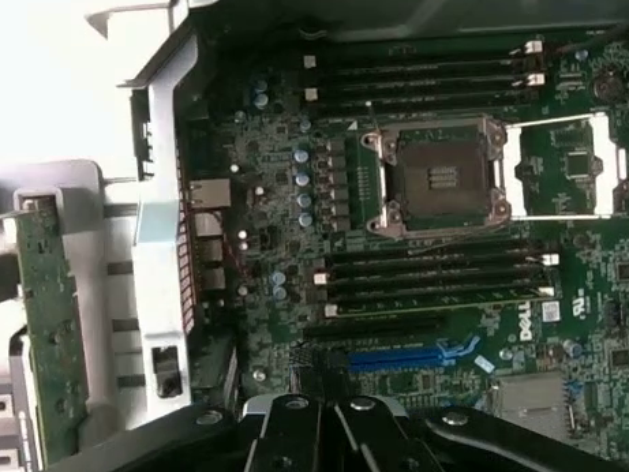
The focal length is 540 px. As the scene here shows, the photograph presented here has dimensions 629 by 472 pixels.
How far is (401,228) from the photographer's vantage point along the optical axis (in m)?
0.36

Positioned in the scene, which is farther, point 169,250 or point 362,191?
point 362,191

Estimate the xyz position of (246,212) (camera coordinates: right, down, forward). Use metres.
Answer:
(-0.045, -0.016, 0.349)

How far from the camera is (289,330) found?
1.177 ft

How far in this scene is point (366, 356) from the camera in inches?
14.25

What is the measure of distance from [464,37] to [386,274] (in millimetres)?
163

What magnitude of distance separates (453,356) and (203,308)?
0.533 ft

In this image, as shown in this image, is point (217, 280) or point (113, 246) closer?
point (217, 280)

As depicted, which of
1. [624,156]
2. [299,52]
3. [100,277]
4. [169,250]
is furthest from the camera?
[100,277]

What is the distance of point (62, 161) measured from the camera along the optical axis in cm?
35.5

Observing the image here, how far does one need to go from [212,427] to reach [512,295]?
29.9 cm

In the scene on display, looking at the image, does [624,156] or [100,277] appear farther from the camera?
[100,277]

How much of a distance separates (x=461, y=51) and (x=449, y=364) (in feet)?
0.68

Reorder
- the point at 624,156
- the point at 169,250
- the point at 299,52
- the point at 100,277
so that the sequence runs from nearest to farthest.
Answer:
the point at 169,250, the point at 624,156, the point at 299,52, the point at 100,277

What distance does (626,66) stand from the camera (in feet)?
1.18

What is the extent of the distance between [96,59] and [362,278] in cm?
23.3

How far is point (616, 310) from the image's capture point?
36.5 centimetres

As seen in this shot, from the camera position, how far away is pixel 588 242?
0.37 m

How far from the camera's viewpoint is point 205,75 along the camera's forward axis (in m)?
0.27

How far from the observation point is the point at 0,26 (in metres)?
0.35

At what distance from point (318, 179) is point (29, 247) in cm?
17.6

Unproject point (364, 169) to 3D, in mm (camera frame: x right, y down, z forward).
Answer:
(33, -44, 353)

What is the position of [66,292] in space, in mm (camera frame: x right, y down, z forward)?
(-155, 35, 330)
